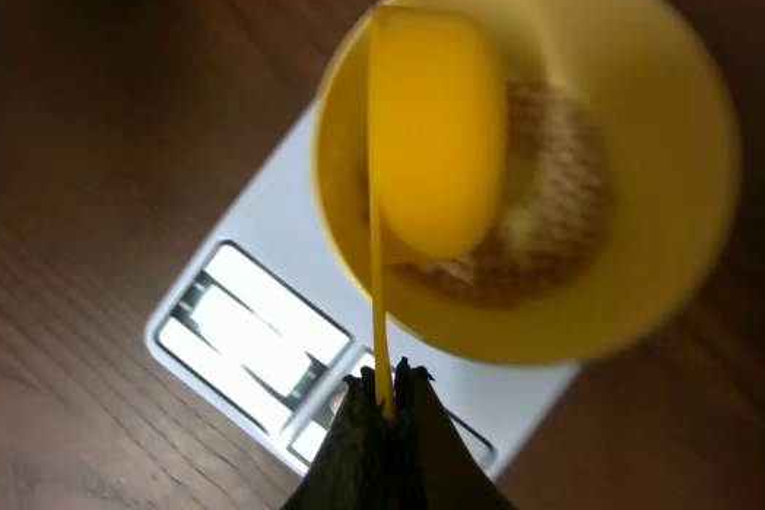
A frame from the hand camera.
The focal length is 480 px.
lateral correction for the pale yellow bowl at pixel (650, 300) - right
